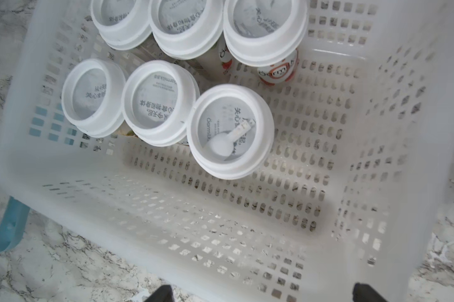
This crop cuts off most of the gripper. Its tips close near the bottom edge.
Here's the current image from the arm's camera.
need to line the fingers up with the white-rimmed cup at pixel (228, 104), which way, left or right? Hmm, left.
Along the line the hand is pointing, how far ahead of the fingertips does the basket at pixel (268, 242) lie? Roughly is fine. 4 inches in the pointing direction.
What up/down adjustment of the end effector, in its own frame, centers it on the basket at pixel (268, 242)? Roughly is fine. Move the gripper 2 inches down.
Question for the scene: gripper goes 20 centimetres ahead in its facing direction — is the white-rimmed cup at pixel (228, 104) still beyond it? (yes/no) no
